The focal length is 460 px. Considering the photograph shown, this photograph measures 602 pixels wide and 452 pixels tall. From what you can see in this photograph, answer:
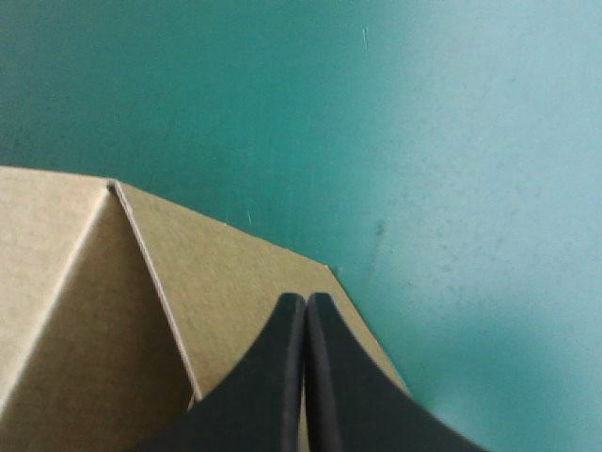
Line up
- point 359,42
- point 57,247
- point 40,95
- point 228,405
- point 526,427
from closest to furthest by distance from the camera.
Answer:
point 228,405 → point 57,247 → point 526,427 → point 359,42 → point 40,95

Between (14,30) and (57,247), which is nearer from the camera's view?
(57,247)

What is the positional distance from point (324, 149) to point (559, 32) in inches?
6.20

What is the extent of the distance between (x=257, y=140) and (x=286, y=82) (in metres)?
0.049

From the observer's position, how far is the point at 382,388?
0.254 ft

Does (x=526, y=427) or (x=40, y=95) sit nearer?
(x=526, y=427)

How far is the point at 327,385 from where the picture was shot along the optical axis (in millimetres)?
78

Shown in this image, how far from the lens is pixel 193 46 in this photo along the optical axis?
0.388m

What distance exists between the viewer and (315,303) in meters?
0.110

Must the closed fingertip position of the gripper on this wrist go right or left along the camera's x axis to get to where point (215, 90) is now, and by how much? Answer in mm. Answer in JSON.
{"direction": "left", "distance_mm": 68}

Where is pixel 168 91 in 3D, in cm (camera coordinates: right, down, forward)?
(-10.9, -9.3, 38.8)

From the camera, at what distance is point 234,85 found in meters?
0.363

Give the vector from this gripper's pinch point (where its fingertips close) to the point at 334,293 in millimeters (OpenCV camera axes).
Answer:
(19, 20, 151)

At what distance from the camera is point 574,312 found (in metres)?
0.243

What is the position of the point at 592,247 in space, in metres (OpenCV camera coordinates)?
(0.154, 0.023, 0.247)

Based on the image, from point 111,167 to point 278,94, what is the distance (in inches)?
6.25

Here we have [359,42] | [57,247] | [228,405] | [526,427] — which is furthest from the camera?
[359,42]

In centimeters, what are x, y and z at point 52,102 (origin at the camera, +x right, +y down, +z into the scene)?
(-23.3, -9.6, 44.1)

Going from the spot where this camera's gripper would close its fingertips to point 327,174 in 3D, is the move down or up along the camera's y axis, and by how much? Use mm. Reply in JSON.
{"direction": "up", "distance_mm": 52}

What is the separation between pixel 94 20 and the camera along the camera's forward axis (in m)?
0.443

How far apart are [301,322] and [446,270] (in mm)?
190

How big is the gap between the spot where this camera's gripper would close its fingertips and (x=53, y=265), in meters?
0.076

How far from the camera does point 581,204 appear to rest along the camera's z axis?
0.831ft

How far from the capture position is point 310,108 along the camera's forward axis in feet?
1.090

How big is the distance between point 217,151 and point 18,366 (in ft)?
0.800

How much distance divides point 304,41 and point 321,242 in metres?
0.152
